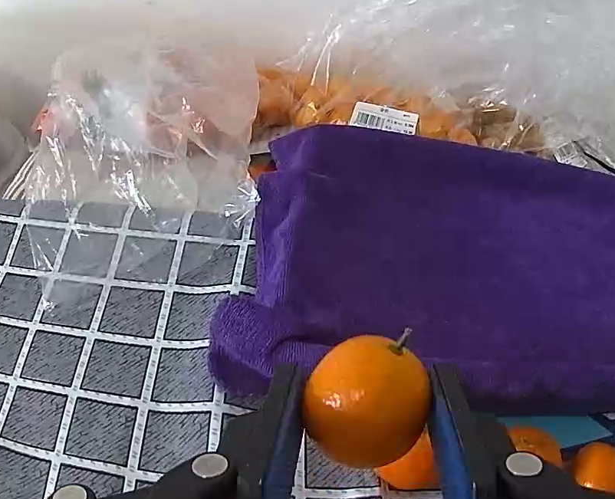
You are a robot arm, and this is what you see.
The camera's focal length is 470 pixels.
pixel (116, 94) z-depth (mm) = 327
pixel (317, 293) depth estimate (mm) = 261
pixel (431, 169) distance from viewpoint (mm) = 359
lens-to-pixel (601, 477) distance (mm) = 182
range offset pixel (292, 64) behind pixel (96, 54) (mm) = 71
camera-to-pixel (223, 129) distance (mm) = 332
d(pixel (223, 129), pixel (292, 64)) (mm) = 123
